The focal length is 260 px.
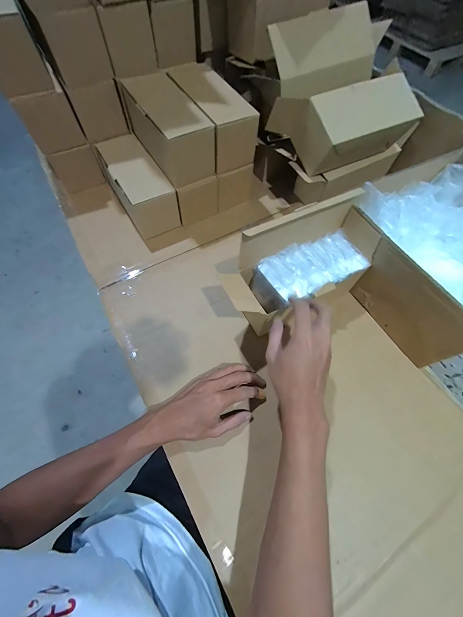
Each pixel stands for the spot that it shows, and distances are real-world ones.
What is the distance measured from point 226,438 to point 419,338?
358 mm

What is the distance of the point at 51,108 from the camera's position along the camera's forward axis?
53.1 centimetres

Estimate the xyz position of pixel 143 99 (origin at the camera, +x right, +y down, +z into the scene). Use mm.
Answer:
(-196, -464, 571)

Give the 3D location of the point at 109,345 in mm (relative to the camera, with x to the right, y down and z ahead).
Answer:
(-602, 183, 1265)

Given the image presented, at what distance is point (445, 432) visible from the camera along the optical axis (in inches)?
16.64

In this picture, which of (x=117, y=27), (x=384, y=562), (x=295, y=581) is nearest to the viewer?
(x=295, y=581)

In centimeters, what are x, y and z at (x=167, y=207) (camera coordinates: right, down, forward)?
(-13.4, -21.3, 54.0)

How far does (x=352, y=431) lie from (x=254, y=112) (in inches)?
22.90

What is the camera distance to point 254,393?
40.5 centimetres

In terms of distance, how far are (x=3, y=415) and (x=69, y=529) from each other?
1028 mm

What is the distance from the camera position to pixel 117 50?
1.630 ft

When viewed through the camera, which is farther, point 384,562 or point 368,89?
point 368,89

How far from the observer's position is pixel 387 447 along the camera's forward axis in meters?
0.395

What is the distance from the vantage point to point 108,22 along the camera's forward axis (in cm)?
45.1

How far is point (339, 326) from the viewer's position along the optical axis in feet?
1.615

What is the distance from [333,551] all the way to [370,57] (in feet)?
2.864

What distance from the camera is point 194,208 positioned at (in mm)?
582

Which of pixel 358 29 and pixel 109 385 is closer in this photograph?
pixel 358 29

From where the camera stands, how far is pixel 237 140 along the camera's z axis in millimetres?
493

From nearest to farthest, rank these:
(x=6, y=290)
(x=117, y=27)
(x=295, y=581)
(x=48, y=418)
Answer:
(x=295, y=581)
(x=117, y=27)
(x=48, y=418)
(x=6, y=290)

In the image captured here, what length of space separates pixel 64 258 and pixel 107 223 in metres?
1.141

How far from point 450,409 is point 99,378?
1267mm

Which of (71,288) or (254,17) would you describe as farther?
(71,288)
